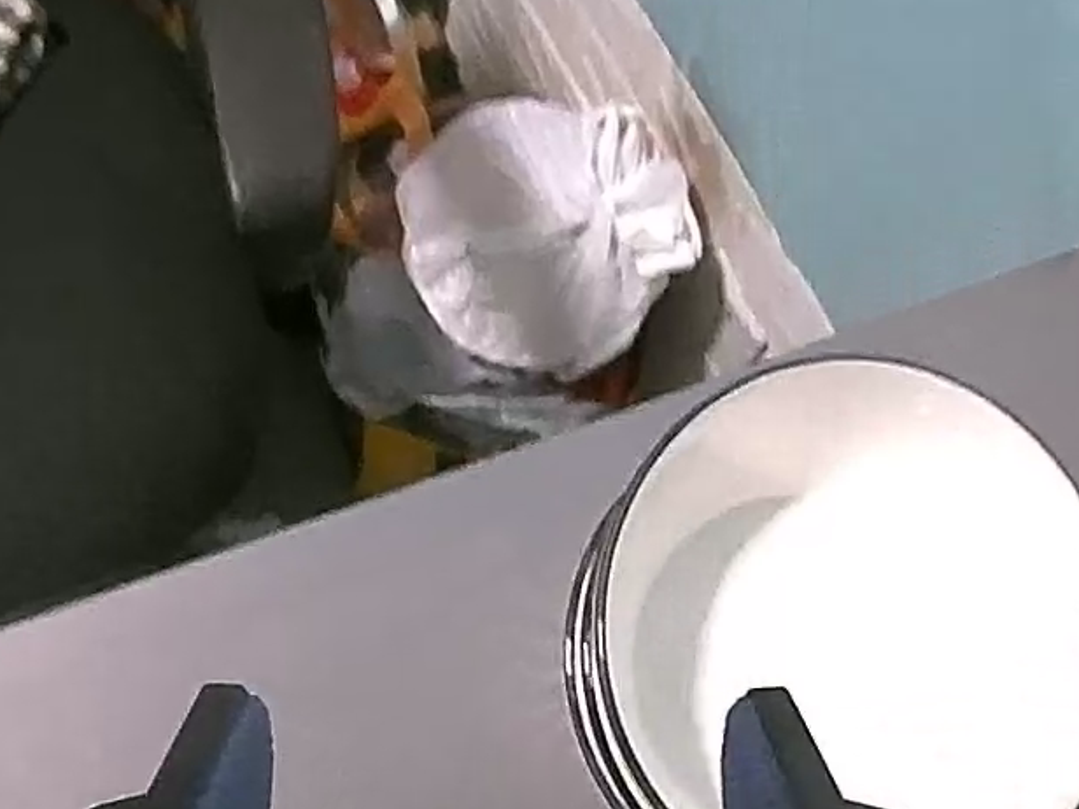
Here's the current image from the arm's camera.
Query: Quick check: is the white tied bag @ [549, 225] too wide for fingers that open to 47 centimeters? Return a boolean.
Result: false
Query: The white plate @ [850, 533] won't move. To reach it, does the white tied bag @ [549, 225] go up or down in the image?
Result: down
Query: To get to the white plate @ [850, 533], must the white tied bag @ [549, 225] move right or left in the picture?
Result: right
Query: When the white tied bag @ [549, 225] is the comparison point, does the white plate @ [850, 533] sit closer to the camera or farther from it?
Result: closer
